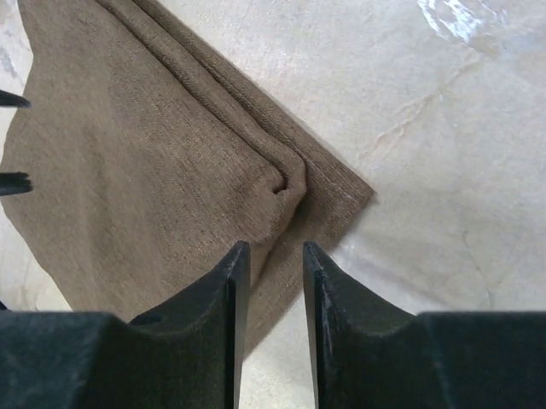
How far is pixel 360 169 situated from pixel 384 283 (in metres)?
0.052

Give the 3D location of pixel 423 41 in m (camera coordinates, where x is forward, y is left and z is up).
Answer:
(0.140, -0.057, 0.062)

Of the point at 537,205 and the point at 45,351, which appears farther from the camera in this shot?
the point at 537,205

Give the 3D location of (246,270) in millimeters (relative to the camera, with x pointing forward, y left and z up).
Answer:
(127, 9, -23)

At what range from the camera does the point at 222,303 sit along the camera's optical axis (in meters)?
0.085

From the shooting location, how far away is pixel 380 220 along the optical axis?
16.1cm

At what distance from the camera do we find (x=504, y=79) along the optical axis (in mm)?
128

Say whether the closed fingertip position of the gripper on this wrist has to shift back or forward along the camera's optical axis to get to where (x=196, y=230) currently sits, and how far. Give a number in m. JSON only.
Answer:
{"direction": "forward", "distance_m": 0.048}

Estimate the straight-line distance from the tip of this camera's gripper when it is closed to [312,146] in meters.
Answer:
0.051

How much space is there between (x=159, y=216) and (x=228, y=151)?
0.215ft

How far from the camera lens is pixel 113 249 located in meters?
0.263

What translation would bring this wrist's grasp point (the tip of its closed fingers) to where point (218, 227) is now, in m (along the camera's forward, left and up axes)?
(0.037, 0.028, 0.006)

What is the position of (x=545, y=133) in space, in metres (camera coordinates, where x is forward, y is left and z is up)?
(0.124, -0.093, 0.024)

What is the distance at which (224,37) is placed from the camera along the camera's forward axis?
7.39 inches

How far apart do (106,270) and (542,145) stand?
26.3cm

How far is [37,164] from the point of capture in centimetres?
30.5

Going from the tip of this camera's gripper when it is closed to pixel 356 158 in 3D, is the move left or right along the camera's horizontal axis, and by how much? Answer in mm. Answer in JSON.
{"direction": "right", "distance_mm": 35}

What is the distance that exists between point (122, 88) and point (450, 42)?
0.588ft

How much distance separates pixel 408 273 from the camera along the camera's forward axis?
0.518 ft

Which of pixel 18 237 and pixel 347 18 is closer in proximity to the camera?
pixel 347 18

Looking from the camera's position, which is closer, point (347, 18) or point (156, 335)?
point (156, 335)

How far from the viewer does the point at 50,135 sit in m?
0.287

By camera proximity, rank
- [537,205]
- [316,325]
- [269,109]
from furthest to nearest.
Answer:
[269,109] → [537,205] → [316,325]

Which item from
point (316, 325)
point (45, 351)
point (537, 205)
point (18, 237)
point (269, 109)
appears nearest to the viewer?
point (45, 351)

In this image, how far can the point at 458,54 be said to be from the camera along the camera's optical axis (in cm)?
13.4

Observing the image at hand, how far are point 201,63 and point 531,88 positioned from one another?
0.489 feet

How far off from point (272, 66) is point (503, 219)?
11.9cm
